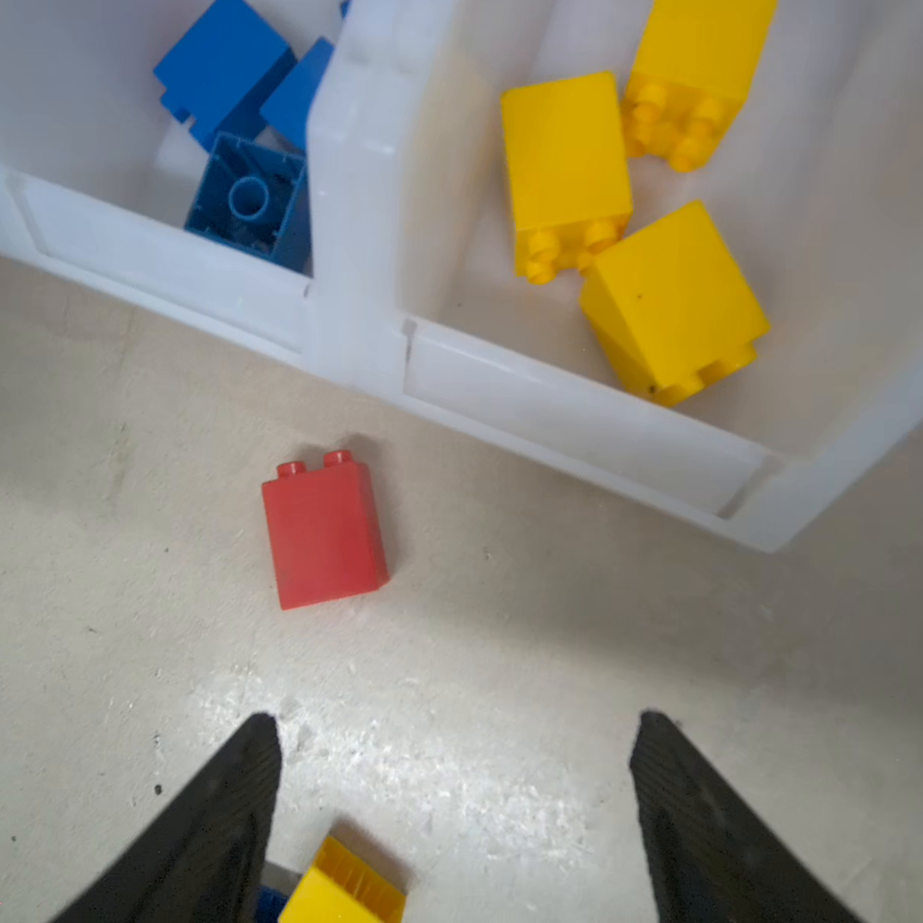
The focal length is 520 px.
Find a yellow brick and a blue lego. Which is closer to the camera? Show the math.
Yellow brick: at (560, 120), depth ~ 14.3 cm
Blue lego: at (227, 65), depth ~ 17.3 cm
Depths: 14.3 < 17.3
Closer: yellow brick
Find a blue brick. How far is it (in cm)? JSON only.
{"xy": [288, 104], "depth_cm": 17.0}
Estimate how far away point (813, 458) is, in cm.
11.3
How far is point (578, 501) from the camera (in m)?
0.170
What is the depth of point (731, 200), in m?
0.168
